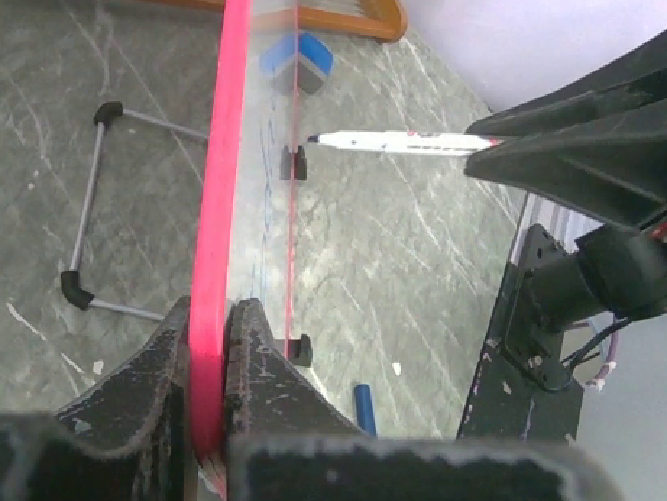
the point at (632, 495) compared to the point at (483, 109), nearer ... point at (632, 495)
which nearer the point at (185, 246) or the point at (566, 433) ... point at (185, 246)
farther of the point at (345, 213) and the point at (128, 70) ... point at (345, 213)
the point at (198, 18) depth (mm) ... 526
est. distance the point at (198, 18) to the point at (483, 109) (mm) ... 396
